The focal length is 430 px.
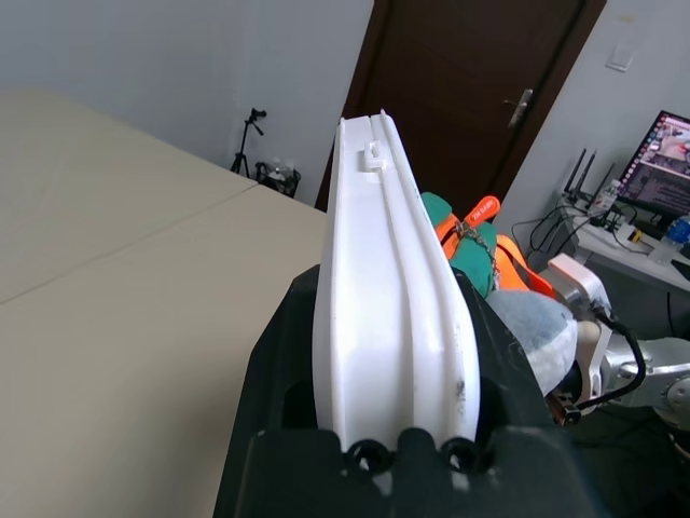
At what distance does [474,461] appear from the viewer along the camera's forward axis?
2.45 inches

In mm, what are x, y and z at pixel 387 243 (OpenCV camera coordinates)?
(9, -4, 95)

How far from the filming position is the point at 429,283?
84 millimetres

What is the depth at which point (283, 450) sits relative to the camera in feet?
0.20

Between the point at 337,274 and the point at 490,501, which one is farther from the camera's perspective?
the point at 337,274

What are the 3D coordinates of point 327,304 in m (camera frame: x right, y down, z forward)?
(-0.003, 0.008, 0.082)

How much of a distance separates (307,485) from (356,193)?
0.07 metres

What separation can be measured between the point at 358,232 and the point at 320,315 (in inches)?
0.94

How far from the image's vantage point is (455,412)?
0.233 ft

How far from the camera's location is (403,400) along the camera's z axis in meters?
0.07

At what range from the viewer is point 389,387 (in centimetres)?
7.3

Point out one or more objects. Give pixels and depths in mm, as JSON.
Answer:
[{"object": "case", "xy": [388, 292], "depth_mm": 83}]

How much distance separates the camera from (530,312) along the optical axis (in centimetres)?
24.6

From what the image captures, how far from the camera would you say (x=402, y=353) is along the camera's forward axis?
2.95 inches

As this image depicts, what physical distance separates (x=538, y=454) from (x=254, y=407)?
4.5 centimetres

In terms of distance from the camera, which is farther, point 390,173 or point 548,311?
point 548,311

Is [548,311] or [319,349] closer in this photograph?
[319,349]
